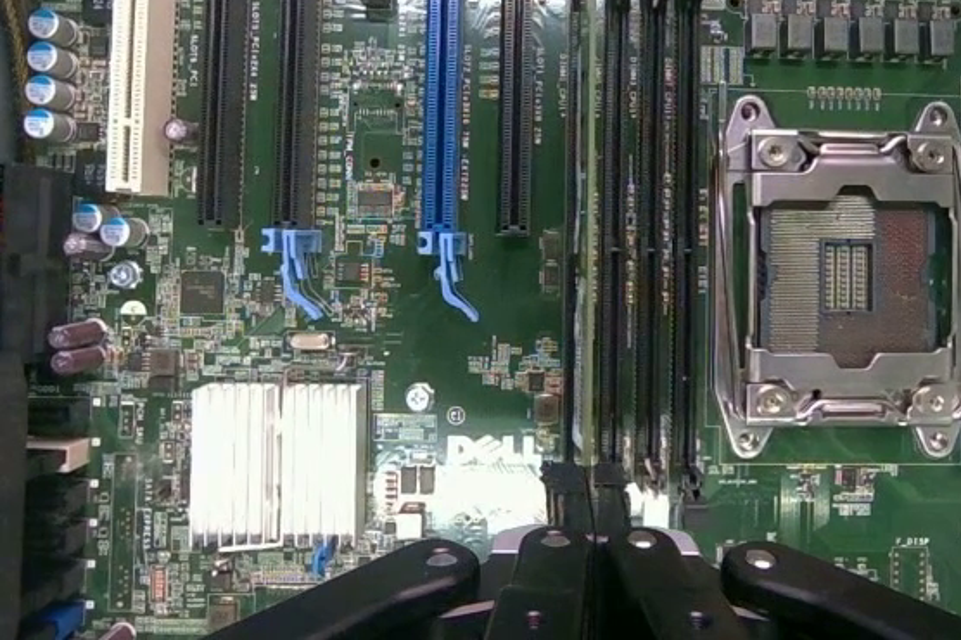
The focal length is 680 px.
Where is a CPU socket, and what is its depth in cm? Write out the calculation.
Pixel: (851, 310)
Opposite edges: (854, 132), (854, 424)
Size in pixels = 424 − 132 = 292 px
True size ≈ 8.5 cm
Distance from the camera = focal length × true size / size in pixels = 680 × 8.5 / 292 = 19.8 cm
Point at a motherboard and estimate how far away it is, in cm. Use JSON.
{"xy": [650, 147], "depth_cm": 19.9}
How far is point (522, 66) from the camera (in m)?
0.20
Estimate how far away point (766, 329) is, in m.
0.20
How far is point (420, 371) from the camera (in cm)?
19.6
